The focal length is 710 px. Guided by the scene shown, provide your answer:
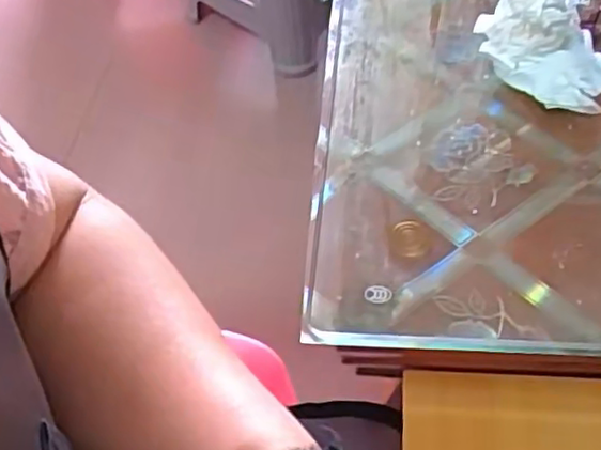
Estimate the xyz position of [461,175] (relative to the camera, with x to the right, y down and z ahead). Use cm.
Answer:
(8.9, -2.7, 38.3)

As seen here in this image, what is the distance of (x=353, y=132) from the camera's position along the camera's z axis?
0.410 m

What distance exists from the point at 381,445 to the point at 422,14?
0.276m

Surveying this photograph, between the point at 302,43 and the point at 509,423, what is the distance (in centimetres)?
93.6

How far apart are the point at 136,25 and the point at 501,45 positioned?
42.70 inches

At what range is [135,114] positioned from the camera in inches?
54.65

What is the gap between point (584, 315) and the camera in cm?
32.7

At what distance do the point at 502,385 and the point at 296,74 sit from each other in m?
0.916

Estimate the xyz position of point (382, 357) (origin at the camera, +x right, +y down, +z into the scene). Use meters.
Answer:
(0.041, 0.067, 0.352)

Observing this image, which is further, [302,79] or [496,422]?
[302,79]

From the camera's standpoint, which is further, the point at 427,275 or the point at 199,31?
the point at 199,31

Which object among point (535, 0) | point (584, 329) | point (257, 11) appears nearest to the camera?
point (584, 329)

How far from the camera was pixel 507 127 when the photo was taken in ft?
1.302

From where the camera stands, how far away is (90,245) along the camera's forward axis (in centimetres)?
32.7

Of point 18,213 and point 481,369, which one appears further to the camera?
point 481,369

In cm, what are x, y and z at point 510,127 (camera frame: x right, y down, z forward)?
(12.1, -5.6, 39.7)

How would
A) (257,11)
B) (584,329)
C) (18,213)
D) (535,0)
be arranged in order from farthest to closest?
1. (257,11)
2. (535,0)
3. (584,329)
4. (18,213)

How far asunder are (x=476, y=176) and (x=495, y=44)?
3.49 inches

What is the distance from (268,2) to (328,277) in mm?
904

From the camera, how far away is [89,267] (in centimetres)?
31.6

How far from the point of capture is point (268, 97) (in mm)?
1215

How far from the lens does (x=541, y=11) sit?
388mm

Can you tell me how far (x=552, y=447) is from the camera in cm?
32.4
